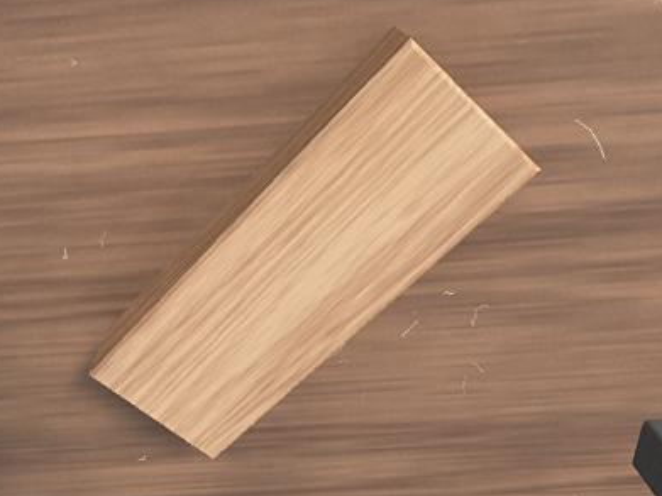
Query: Check whether the distance from the camera to the block at pixel (312, 246) exceeds 7 cm.
Result: Yes
Query: The spot at (121, 449) from the block at pixel (312, 246), distance (centimeters)?
Result: 10.3 cm
Query: Please tell me the depth of the spot at (613, 285) as seen from the camera. (in centimeters)
Result: 19.2 cm
Query: need distance the spot at (613, 285) to the spot at (425, 478)
(in centimeters)
Result: 8.4 cm
Query: Need depth of the spot at (510, 88) from the camera. (in centimeters)
Result: 16.5 cm
Query: Let me check the distance from the spot at (390, 420) to the spot at (510, 88). (in centimeters)
Result: 10.4 cm
Query: From the camera, how far is the spot at (425, 478) (centimeters)?
Result: 21.7 cm
Query: the depth at the spot at (613, 87) (centimeters)?
Result: 16.7 cm
